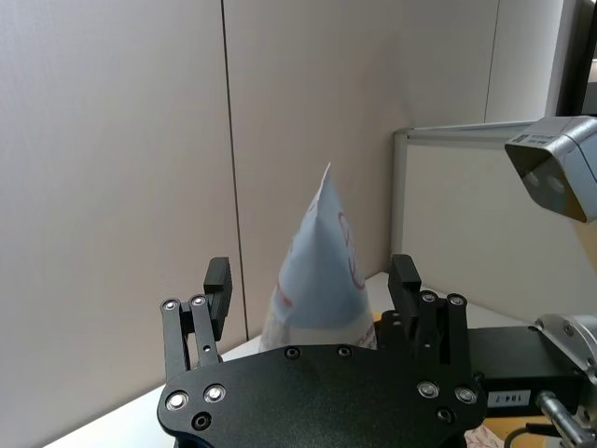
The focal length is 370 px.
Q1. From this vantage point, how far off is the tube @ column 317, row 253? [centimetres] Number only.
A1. 16.0

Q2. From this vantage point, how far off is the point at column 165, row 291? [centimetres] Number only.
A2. 56.2

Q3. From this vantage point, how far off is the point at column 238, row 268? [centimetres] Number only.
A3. 66.0

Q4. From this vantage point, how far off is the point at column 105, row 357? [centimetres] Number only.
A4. 51.7

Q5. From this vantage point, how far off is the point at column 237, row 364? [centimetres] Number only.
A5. 12.8

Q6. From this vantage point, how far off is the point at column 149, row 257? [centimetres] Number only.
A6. 52.9

